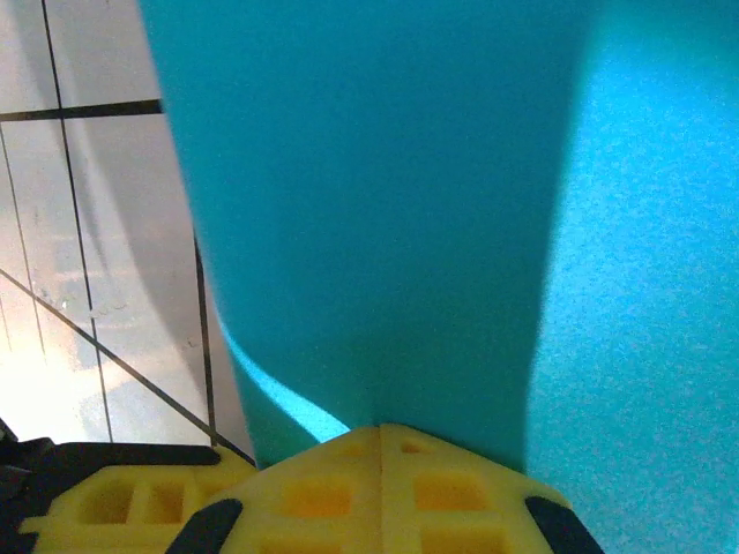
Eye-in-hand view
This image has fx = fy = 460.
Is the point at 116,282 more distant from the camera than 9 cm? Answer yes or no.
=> Yes.
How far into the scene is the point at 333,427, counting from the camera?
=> 10.0 cm.
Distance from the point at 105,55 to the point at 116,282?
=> 8.1 cm.
